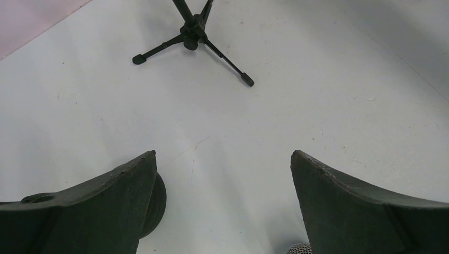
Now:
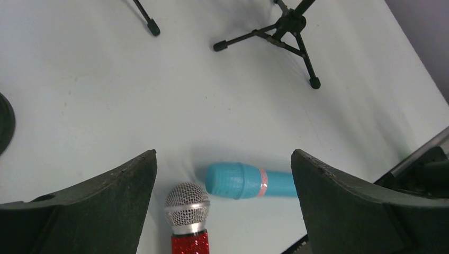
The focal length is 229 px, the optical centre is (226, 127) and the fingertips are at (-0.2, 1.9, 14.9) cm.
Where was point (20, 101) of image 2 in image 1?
[167, 176]
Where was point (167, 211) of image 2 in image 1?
out of view
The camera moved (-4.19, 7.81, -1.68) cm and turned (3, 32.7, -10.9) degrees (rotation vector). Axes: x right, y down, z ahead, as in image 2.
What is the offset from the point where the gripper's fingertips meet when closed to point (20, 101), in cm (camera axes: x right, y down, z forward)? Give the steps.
In image 1: (167, 176)
Lens distortion: small
Without the rotation = (167, 176) rotated by (-3, -32.7, 10.9) degrees = (-39, 180)
Parallax in y = 180 - 101 = 79 px
Pixels from centre = 180 - 127 = 53 px
Depth = (focal length * move down - pixels from centre * move ahead) / parallax = (229 * 7.81 - 53 * (-1.68)) / 79 = (1788.49 - (-89.04)) / 79 = 1877.53 / 79 = 23.8 cm
Right of the camera ~ -21.7 cm
Down from the camera ~ -2.7 cm
From the fingertips = (right, down, depth) - fingertips = (-21.7, -2.7, 23.8) - (-0.2, 1.9, 14.9) = (-21.5, -4.6, 8.9) cm
Between the fingers? no
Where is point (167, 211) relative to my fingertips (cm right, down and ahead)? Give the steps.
In image 1: out of view, so can't triangulate
Estimated depth ~ 23.4 cm
Right of the camera = (x - centre x) * depth / focal length = (167 - 226) * 23.4 / 229 = -6.0 cm
Down from the camera = (y - centre y) * depth / focal length = (211 - 127) * 23.4 / 229 = 8.6 cm
From the fingertips = (right, down, depth) - fingertips = (-6.0, 8.6, 23.4) - (-0.2, 1.9, 14.9) = (-5.8, 6.7, 8.5) cm
Between the fingers? no
